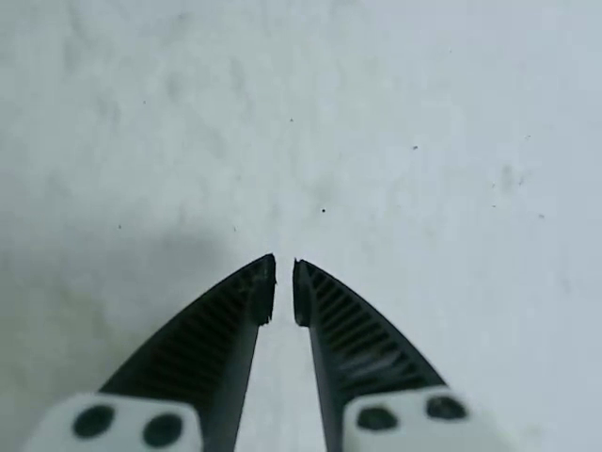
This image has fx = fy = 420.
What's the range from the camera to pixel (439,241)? 19.3 cm
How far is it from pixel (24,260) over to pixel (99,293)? 2.4 cm
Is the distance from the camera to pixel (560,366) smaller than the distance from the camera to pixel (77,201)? no
